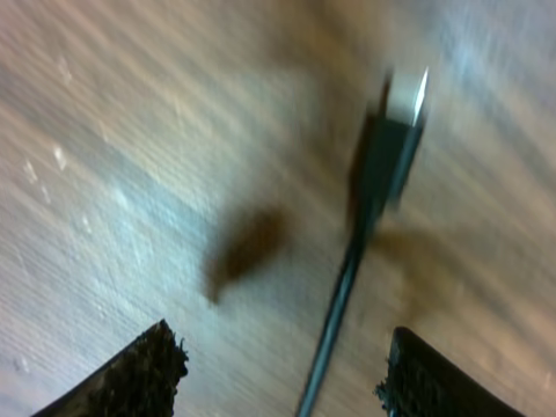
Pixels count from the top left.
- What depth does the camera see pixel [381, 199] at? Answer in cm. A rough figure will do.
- 10 centimeters
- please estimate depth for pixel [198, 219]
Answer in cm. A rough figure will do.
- 11 centimeters
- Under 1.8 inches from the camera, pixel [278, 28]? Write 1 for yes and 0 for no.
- 0
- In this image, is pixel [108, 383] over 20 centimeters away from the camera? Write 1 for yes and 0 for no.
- 0
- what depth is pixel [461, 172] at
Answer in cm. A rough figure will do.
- 9 centimeters
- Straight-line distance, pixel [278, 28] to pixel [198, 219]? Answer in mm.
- 54 millimeters
